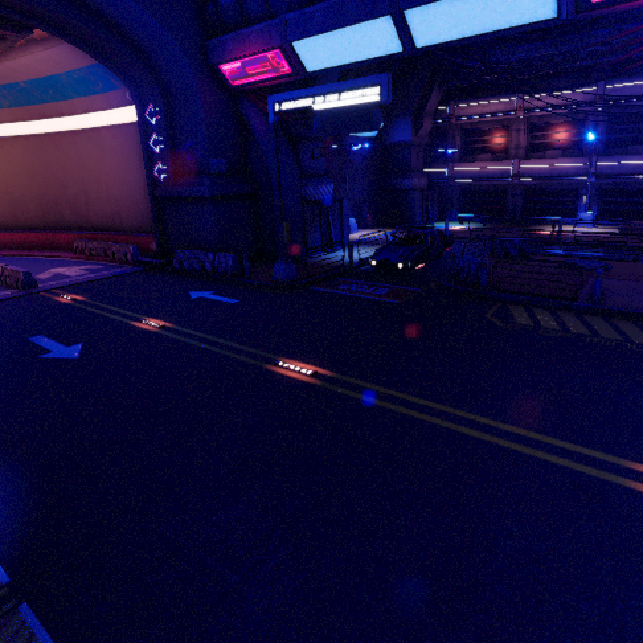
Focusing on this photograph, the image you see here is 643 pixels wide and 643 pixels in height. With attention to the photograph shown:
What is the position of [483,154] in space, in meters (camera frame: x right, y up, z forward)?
(12.81, 13.26, 31.63)

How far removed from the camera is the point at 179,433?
8.13 m

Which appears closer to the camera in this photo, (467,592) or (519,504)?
(467,592)

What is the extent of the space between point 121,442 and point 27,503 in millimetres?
1554

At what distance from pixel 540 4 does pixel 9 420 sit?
16777 millimetres

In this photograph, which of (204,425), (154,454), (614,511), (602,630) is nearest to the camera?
(602,630)

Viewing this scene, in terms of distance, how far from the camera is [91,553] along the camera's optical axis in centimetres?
577

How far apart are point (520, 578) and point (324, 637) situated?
2.25 meters

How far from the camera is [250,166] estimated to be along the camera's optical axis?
21.7m

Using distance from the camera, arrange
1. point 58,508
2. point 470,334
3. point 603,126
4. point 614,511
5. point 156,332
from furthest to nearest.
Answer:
point 603,126, point 156,332, point 470,334, point 58,508, point 614,511

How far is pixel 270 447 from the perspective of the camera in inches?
296

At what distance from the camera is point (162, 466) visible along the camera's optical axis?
7.28 metres

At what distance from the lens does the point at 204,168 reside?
2030 centimetres

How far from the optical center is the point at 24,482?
7175 mm

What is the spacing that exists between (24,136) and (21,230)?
649 cm

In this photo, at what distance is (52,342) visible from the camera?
13.1 meters

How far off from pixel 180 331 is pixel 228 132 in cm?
1214

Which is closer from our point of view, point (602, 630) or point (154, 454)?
point (602, 630)

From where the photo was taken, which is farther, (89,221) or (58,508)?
(89,221)

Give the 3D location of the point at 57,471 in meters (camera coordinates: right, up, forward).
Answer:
(-4.24, -2.38, 7.36)

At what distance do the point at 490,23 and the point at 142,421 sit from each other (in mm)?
14587

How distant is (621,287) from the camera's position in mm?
14277

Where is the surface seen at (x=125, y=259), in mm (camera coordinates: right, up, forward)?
(-11032, 3596, 24381)
